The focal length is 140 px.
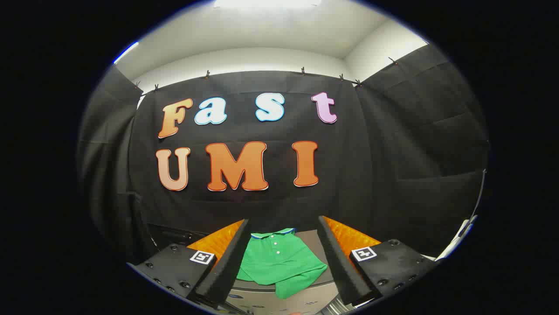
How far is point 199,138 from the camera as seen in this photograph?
0.792 metres

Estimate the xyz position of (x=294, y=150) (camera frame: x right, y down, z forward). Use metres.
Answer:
(0.069, -0.066, 0.872)

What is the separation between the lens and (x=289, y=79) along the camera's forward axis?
937 millimetres

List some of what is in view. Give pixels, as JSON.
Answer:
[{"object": "green polo shirt", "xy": [279, 262]}]

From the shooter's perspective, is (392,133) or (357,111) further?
(357,111)

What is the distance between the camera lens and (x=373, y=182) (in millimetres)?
903

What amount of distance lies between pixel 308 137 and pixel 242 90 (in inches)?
24.33

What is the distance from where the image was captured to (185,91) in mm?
804

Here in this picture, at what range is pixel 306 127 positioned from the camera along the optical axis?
0.900m

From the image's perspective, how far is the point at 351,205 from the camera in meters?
0.885

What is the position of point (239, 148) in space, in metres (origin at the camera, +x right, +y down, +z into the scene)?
(-0.264, -0.083, 0.826)

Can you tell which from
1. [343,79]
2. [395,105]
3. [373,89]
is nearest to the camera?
[395,105]

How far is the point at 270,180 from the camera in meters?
0.835

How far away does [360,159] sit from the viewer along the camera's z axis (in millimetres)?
927

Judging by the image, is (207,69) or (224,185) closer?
(224,185)

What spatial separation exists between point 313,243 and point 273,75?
1.237m

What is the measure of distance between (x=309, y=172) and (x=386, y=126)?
0.735m

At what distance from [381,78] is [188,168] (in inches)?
67.90
